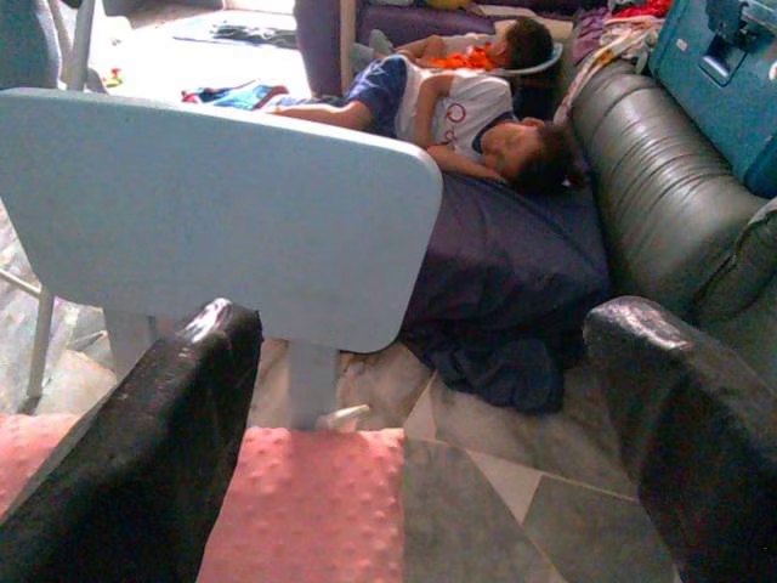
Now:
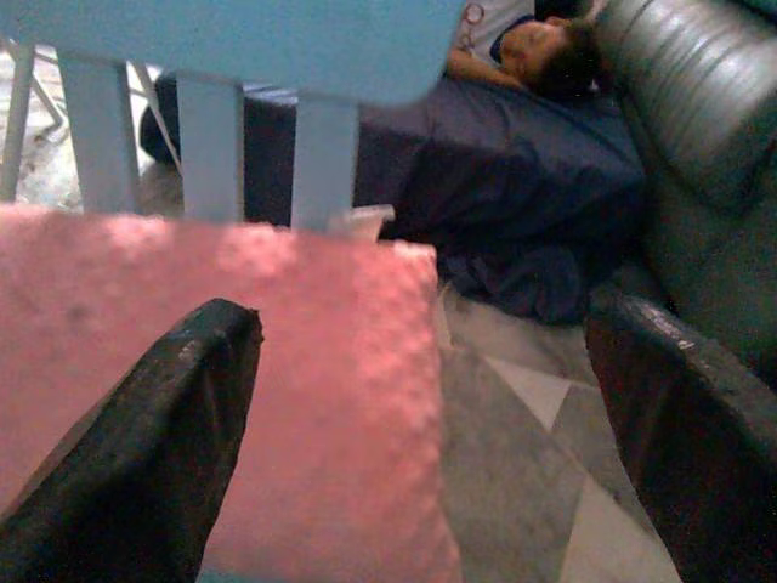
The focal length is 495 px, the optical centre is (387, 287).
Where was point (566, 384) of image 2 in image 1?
[538, 475]
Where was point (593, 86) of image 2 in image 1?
[565, 183]
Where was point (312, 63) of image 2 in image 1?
[299, 322]
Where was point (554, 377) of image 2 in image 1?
[527, 468]
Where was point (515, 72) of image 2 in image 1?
[495, 166]
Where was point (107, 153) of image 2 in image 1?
hidden
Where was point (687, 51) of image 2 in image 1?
[645, 169]
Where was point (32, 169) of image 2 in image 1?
hidden
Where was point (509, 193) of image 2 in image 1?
[487, 296]
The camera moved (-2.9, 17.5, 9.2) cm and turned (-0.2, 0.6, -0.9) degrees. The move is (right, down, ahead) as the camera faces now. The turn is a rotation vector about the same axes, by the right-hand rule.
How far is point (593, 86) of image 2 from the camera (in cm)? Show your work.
Same point in image 1: (565, 183)
Lens distortion: small
With the camera's turn undone = (565, 183) rotated by (0.2, -0.6, 0.9) degrees = (561, 184)
Parallax in y = 184 - 86 = 98 px
Pixels from centre = 184 - 287 = -103 px
Depth = (focal length * move down - pixels from centre * move ahead) / parallax = (495 * 17.5 - (-103) * 9.2) / 98 = (8662.5 - (-947.6)) / 98 = 9610.1 / 98 = 98.1 cm
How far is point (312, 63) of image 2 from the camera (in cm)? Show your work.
Same point in image 1: (299, 322)
Lens distortion: small
With the camera's turn undone = (299, 322) rotated by (0.2, -0.6, 0.9) degrees = (293, 319)
Parallax in y = 319 - 63 = 256 px
Pixels from centre = 319 - 287 = 32 px
Depth = (focal length * move down - pixels from centre * move ahead) / parallax = (495 * 17.5 - 32 * 9.2) / 256 = (8662.5 - 294.4) / 256 = 8368.1 / 256 = 32.7 cm
